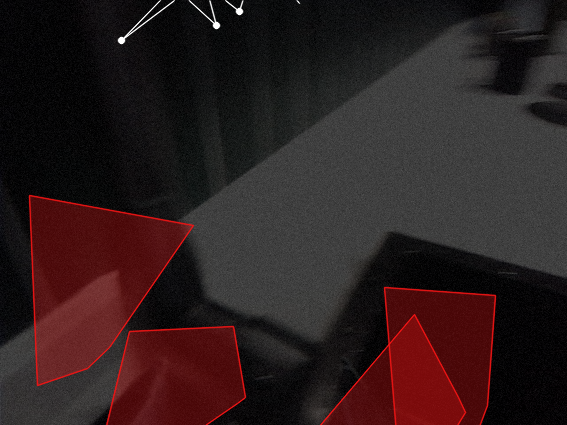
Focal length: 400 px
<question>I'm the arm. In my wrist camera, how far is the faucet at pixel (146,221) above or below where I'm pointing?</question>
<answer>0.2 centimetres up</answer>
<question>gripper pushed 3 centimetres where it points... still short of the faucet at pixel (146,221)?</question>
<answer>yes</answer>
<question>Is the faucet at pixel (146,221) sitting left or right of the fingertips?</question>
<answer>left</answer>
